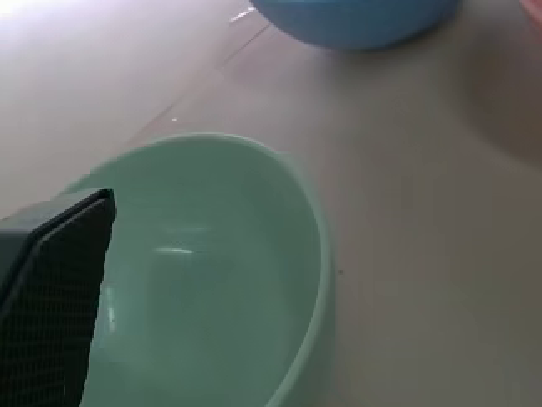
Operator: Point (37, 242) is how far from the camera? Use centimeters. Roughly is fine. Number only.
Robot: 8
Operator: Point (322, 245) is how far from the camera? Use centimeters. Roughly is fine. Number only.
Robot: 21
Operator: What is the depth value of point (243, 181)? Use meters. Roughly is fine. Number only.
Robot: 0.25
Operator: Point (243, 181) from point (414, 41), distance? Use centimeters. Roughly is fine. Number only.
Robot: 11
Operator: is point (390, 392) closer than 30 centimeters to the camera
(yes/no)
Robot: yes
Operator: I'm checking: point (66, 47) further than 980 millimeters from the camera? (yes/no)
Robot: no
